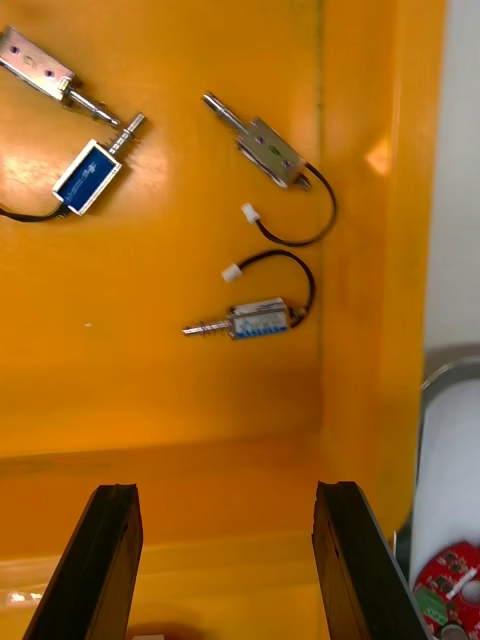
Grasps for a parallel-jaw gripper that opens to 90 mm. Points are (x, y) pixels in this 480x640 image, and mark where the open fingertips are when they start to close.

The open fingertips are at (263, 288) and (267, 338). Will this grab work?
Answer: Yes

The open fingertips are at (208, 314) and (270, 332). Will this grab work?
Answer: No

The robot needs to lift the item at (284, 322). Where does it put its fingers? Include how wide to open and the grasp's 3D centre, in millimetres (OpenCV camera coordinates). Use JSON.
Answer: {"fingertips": [[229, 287], [241, 352]], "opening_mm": 35, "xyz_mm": [3, 5, 204]}

